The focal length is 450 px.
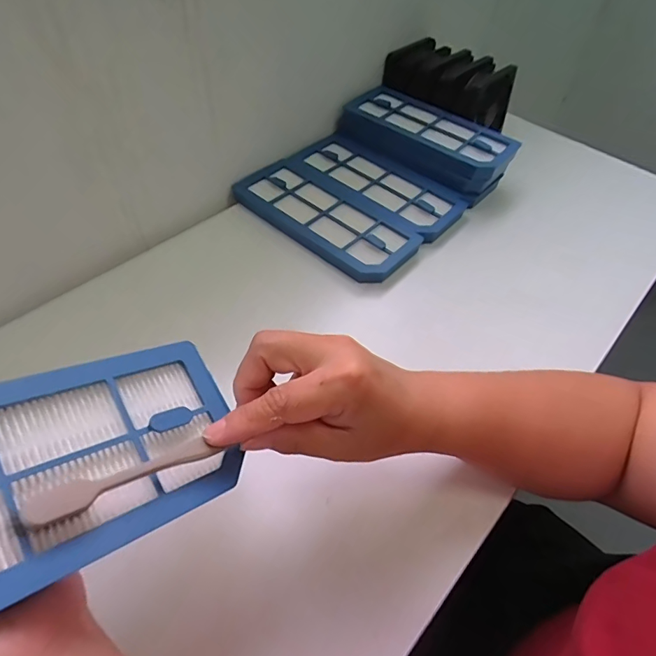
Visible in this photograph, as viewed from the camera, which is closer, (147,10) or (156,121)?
(147,10)

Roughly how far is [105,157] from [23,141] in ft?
0.21

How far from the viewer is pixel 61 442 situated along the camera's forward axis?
0.20 m

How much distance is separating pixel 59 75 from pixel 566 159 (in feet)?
2.09

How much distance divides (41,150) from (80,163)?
0.03 m

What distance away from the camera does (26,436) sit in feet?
0.64

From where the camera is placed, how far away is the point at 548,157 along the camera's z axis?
664mm

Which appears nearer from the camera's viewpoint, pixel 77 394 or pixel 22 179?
pixel 77 394

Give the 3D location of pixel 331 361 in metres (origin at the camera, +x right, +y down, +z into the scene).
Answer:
(0.002, 0.017, 0.221)

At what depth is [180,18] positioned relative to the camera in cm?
36.5

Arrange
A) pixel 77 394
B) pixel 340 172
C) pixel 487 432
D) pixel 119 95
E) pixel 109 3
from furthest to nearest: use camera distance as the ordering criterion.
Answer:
pixel 340 172 → pixel 119 95 → pixel 109 3 → pixel 487 432 → pixel 77 394

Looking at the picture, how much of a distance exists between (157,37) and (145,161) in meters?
0.10

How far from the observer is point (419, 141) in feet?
1.71

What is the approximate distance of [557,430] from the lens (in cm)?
28.0

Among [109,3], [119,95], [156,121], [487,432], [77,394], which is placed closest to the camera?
[77,394]

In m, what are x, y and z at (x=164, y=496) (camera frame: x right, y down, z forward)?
(-0.075, 0.077, 0.205)

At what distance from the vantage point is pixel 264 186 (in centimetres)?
51.5

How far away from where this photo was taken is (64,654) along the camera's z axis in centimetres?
17.0

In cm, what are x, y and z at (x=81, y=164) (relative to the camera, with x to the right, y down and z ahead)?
(-20.4, -13.6, 36.9)

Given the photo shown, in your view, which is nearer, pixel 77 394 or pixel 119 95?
pixel 77 394

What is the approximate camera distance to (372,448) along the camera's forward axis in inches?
9.56

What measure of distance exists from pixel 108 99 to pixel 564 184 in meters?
0.59

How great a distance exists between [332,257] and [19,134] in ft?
0.89
